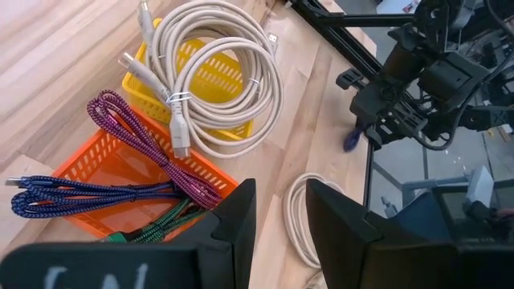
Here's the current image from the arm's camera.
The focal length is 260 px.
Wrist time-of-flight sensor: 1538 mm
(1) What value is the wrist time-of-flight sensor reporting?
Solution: The wrist time-of-flight sensor is reporting 1538 mm.
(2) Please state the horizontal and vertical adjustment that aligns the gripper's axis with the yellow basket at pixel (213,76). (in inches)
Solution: 3.0 in to the left, then 0.9 in up
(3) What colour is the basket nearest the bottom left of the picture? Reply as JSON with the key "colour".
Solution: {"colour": "orange"}
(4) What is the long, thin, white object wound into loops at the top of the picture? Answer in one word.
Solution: Cable
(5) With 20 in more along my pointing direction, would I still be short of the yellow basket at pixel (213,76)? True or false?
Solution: False
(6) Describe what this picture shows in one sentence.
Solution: Bundled cables in several colours lie in and on small orange and yellow baskets on a wooden table, with black gripper fingers in the foreground and a black robotic device at the right.
